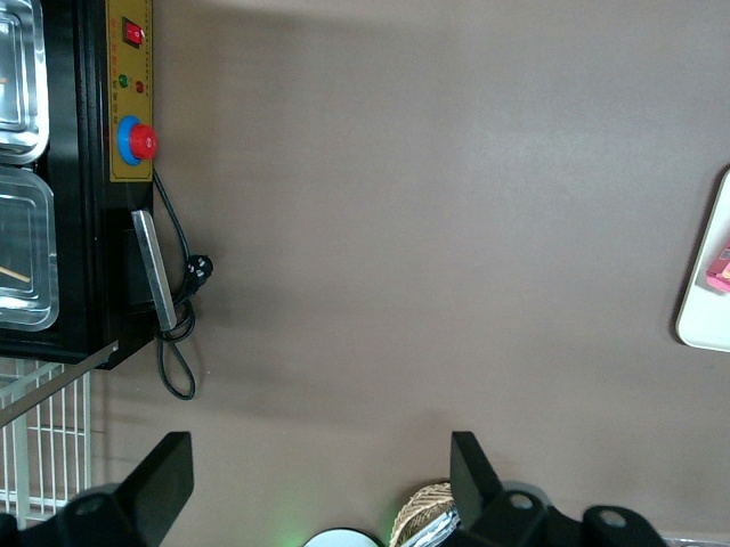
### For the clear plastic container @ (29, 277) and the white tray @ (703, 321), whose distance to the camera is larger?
white tray

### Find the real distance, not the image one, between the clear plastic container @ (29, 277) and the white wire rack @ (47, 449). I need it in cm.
37.3

